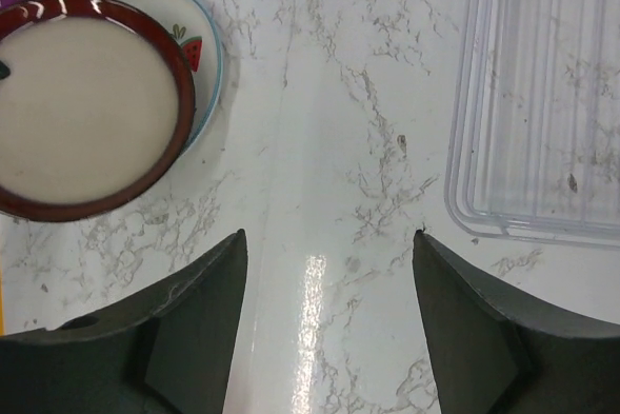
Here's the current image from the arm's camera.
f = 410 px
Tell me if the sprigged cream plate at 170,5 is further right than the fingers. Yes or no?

no

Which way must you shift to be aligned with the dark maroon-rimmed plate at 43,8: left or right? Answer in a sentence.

To reach the dark maroon-rimmed plate at 43,8, the hand has to go left.

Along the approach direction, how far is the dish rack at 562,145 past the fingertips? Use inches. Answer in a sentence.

The gripper's remaining advance to be level with the dish rack at 562,145 is 5.4 inches.

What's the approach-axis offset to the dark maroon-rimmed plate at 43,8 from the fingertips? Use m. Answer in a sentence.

The approach-axis offset between the TCP and the dark maroon-rimmed plate at 43,8 is 0.266 metres.

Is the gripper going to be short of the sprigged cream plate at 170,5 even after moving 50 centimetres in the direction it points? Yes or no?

no

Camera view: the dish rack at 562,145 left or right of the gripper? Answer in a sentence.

To reach the dish rack at 562,145, the hand has to go right.

